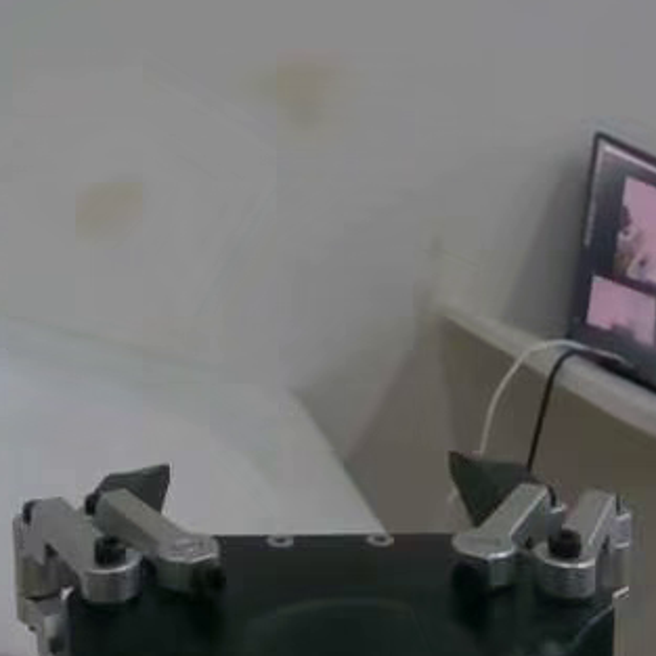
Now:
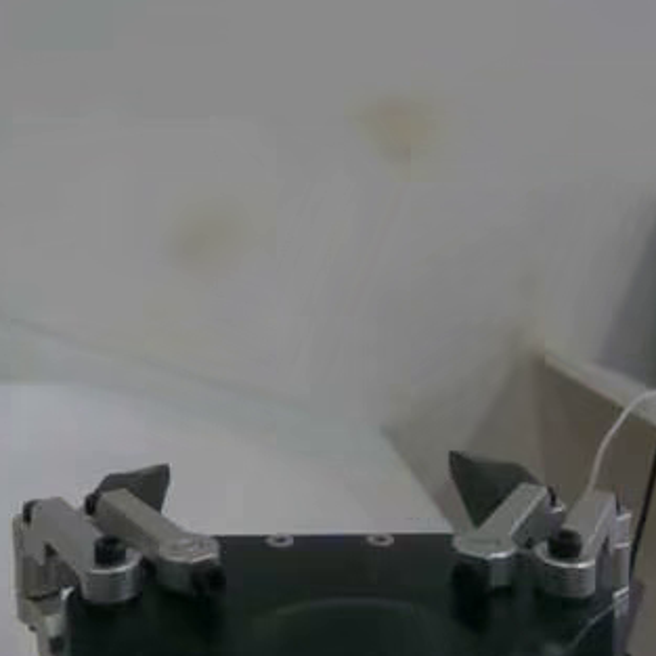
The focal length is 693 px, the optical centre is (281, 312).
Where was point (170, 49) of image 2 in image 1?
[66, 6]
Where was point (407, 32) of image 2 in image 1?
out of view
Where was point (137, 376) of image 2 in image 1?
[40, 342]
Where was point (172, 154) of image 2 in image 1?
[72, 115]
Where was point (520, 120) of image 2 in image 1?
[423, 83]
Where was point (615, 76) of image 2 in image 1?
[513, 40]
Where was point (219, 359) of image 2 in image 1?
[127, 324]
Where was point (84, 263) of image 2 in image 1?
out of view
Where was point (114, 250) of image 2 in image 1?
[14, 215]
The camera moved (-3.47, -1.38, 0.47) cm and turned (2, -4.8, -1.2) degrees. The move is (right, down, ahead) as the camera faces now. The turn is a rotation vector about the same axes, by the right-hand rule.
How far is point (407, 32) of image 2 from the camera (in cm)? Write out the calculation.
In image 1: out of view, so can't triangulate
Depth ≈ 70.8 cm
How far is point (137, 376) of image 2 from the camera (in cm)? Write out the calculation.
In image 1: (40, 342)
Lens distortion: small
Without the rotation = (40, 342) rotated by (-2, 4.8, 1.2) degrees = (102, 361)
Parallax in x = 102 - 137 = -35 px
Pixels from centre = 102 - 281 = -179 px
Depth = (focal length * move right - pixels from centre * move ahead) / parallax = (693 * (-3.47) - (-179) * 0.47) / (-35) = (-2404.71 - (-84.13)) / (-35) = -2320.58 / (-35) = 66.3 cm
